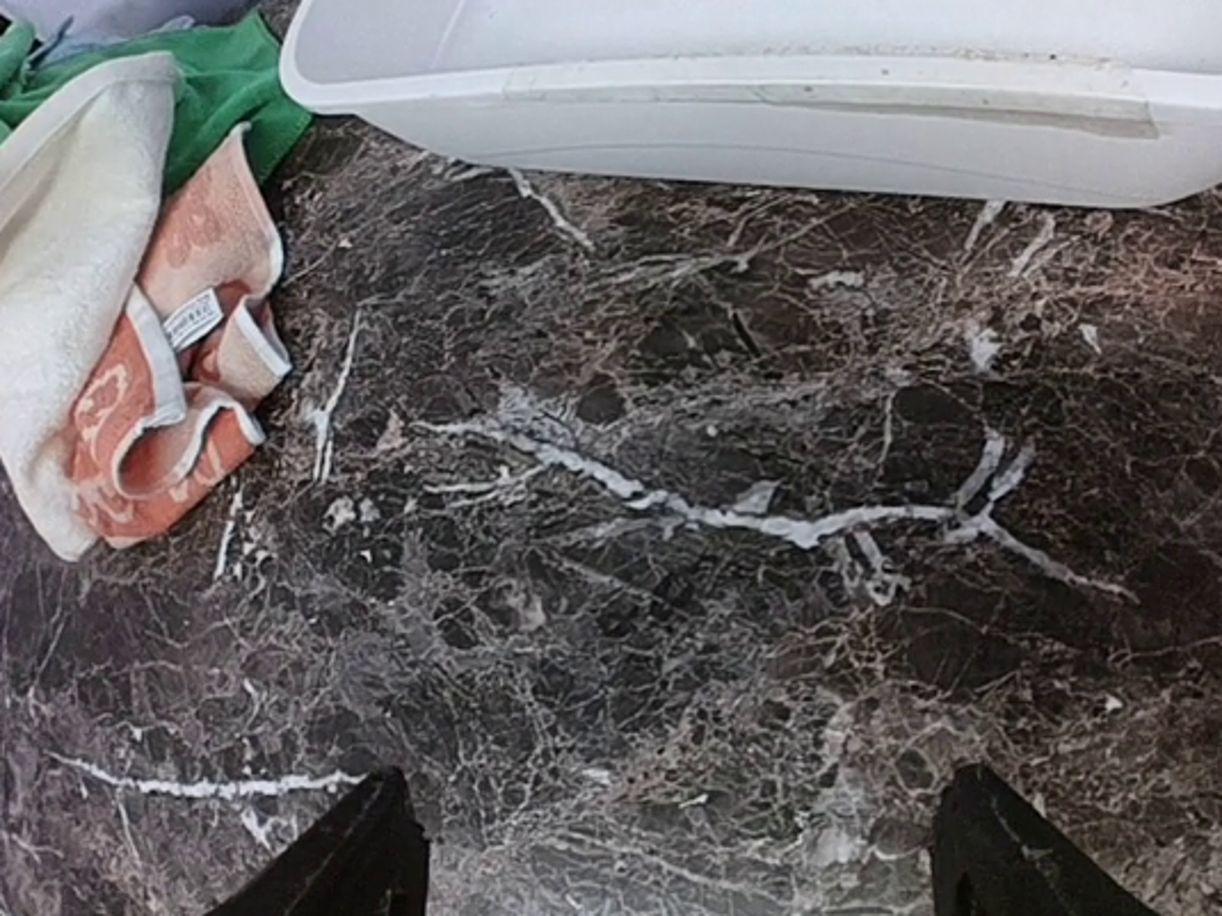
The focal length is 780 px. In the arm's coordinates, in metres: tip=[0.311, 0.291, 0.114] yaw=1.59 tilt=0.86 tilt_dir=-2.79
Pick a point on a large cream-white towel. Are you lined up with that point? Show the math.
Large cream-white towel: at (65, 199)
Going straight down, the gripper lands at: (825, 752)
Gap right in the image ≈ -0.304 m
Gap up in the image ≈ 0.206 m
Image right, in the arm's axes = (cos(yaw), sin(yaw)) = (cos(1.59), sin(1.59)) = (-0.019, 1.000)
Image up, in the arm's axes = (-sin(yaw), cos(yaw)) = (-1.000, -0.019)
Move = gap right × image right + gap up × image up = -0.304 × (-0.019, 1.000) + 0.206 × (-1.000, -0.019) = (-0.200, -0.308) m
Goal = tip + move = (0.311, 0.291) + (-0.200, -0.308) = (0.111, -0.017) m
Length of the move = √((-0.200)² + (-0.308)²) = 0.367 m
Lined up (within 0.02 m)? 0.367 ≥ 0.02, so no
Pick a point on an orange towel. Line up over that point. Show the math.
Orange towel: at (165, 426)
Going straight down, the gripper lands at: (825, 752)
Gap right in the image ≈ -0.250 m
Gap up in the image ≈ 0.108 m
Image right, in the arm's axes = (cos(yaw), sin(yaw)) = (cos(1.59), sin(1.59)) = (-0.019, 1.000)
Image up, in the arm's axes = (-sin(yaw), cos(yaw)) = (-1.000, -0.019)
Move = gap right × image right + gap up × image up = -0.250 × (-0.019, 1.000) + 0.108 × (-1.000, -0.019) = (-0.103, -0.252) m
Goal = tip + move = (0.311, 0.291) + (-0.103, -0.252) = (0.208, 0.039) m
Length of the move = √((-0.103)² + (-0.252)²) = 0.272 m
Lined up before moving (within 0.02 m)? 0.272 ≥ 0.02, so no
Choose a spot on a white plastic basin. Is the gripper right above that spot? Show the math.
White plastic basin: at (725, 26)
Going straight down, the gripper lands at: (825, 752)
Gap right in the image ≈ -0.016 m
Gap up in the image ≈ 0.245 m
Image right, in the arm's axes = (cos(yaw), sin(yaw)) = (cos(1.59), sin(1.59)) = (-0.019, 1.000)
Image up, in the arm's axes = (-sin(yaw), cos(yaw)) = (-1.000, -0.019)
Move = gap right × image right + gap up × image up = -0.016 × (-0.019, 1.000) + 0.245 × (-1.000, -0.019) = (-0.245, -0.021) m
Goal = tip + move = (0.311, 0.291) + (-0.245, -0.021) = (0.066, 0.270) m
Length of the move = √((-0.245)² + (-0.021)²) = 0.246 m
Lined up (within 0.02 m)? 0.246 ≥ 0.02, so no
